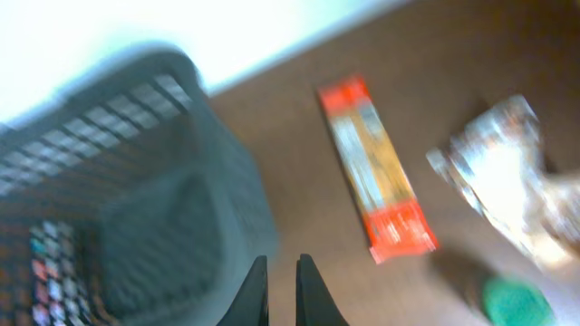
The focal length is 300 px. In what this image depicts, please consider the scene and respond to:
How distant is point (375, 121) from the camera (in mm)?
497

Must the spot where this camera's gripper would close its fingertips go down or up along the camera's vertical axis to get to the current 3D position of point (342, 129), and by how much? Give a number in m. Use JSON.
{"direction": "up", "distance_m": 0.090}

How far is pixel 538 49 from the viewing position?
1.574 ft

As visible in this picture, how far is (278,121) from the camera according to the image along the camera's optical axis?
575 millimetres

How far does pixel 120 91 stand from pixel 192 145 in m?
0.190

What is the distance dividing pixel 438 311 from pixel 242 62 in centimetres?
55.5

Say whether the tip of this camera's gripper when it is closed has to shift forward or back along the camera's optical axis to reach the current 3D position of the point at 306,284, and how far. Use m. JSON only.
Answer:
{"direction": "back", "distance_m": 0.021}

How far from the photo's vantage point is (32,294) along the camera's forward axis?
0.436m

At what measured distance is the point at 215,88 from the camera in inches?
25.02

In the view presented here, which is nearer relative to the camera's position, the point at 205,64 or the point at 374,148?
the point at 374,148

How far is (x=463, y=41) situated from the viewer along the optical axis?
0.517 metres

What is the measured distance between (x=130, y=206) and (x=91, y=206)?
68 mm

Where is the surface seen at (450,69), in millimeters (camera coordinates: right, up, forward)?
(286, 163, 511)

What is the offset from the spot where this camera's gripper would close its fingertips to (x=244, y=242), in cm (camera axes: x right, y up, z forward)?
(-3.6, -3.2, 15.3)

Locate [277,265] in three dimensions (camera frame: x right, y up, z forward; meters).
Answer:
(-0.017, -0.179, 0.509)

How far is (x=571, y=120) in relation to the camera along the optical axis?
1.453 feet

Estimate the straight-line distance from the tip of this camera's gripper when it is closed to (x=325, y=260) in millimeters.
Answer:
420

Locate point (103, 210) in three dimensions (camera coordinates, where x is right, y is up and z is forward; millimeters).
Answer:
(-359, -94, 570)

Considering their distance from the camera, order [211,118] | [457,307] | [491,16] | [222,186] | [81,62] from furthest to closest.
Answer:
[491,16], [81,62], [457,307], [211,118], [222,186]

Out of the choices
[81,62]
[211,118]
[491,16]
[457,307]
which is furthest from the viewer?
[491,16]

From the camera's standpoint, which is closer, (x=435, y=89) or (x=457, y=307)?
(x=457, y=307)

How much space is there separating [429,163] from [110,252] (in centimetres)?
61.3

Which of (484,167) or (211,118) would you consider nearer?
(211,118)

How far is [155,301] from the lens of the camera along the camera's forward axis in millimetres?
522

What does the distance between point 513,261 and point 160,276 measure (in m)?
0.571

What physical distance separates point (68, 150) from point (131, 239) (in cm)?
22.7

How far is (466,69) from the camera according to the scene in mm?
504
